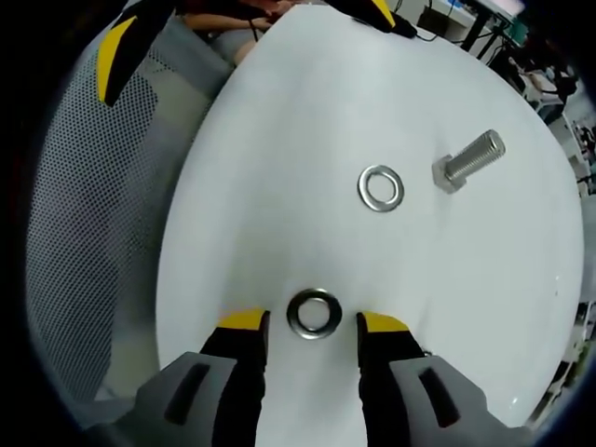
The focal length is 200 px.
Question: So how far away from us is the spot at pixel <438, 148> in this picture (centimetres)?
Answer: 13.7 cm

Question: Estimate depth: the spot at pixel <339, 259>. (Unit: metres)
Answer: 0.126 m

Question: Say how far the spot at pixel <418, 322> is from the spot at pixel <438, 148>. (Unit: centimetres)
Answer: 14.6 cm

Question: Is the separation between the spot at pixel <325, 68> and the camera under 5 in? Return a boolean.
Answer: False

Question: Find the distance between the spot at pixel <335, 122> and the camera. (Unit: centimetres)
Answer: 14.1 cm

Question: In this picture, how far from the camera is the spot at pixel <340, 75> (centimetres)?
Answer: 15.1 cm

